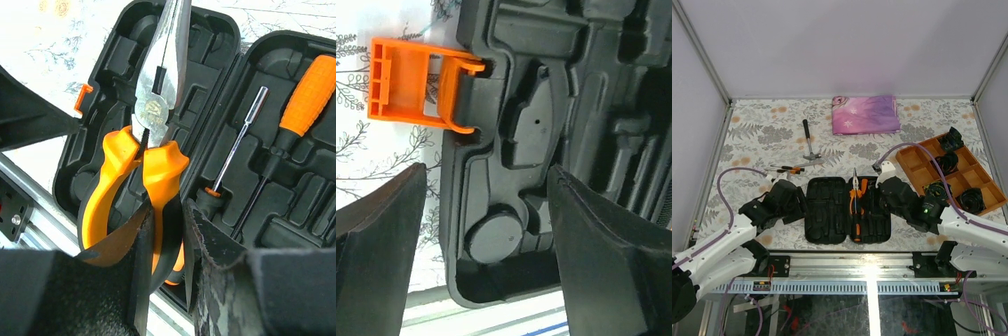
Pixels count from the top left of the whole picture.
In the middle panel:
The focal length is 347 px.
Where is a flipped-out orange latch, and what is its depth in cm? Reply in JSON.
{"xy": [410, 79], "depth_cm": 16.2}
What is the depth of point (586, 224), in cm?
9.1
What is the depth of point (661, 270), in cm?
5.2
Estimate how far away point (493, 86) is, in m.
0.15
